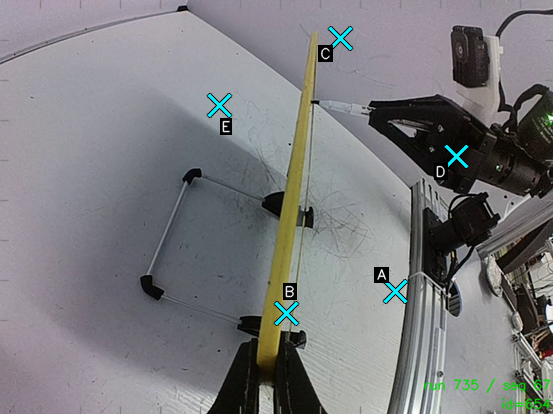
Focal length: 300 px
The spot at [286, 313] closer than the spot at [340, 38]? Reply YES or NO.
YES
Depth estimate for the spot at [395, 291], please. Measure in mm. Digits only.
432
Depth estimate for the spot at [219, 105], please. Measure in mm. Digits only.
442
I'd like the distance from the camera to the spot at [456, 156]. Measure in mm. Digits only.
222
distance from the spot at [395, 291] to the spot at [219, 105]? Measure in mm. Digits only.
408
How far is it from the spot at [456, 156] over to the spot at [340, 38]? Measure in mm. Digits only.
462
